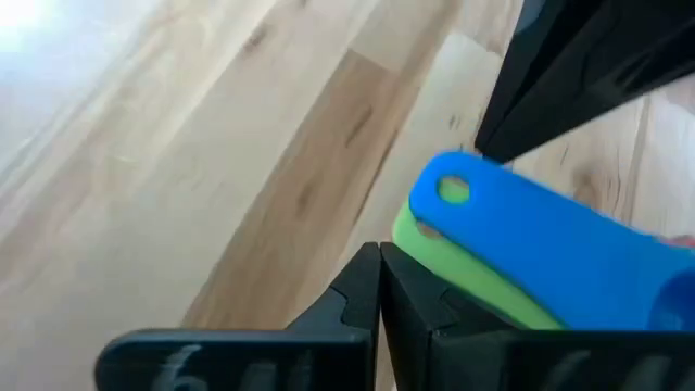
From where the picture was taken, the surface at (538,331) is about 0.036 m away.
From the lens, the green handle @ (467,275) is about 0.103 m away.
From the look of it, the light blue handle @ (533,244) is 0.104 m from the camera.
For the surface at (99,124) versus the surface at (483,167), closer to the camera is the surface at (483,167).
The Euclidean distance from the light blue handle @ (533,244) to the green handle @ (467,275) measures 0.022 m.
